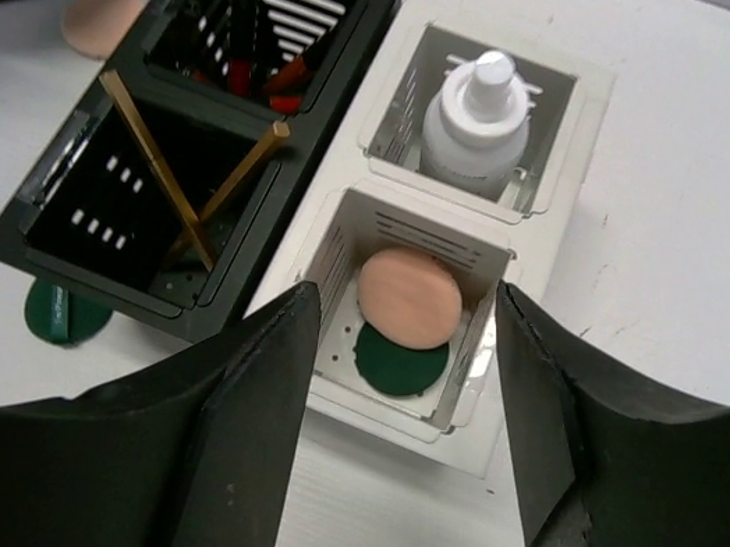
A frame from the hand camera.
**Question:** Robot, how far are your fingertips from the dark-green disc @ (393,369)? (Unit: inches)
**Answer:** 6 in

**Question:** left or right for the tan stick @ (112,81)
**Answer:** Left

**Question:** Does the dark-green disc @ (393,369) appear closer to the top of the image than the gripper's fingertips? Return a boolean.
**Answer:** False

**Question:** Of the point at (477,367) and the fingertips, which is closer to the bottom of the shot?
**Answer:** The point at (477,367)

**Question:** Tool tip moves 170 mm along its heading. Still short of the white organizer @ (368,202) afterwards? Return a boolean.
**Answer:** False

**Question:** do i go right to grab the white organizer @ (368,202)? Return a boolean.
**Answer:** False

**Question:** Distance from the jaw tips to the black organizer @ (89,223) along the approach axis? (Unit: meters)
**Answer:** 0.08 m

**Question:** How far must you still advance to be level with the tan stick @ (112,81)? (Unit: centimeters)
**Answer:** 11 cm

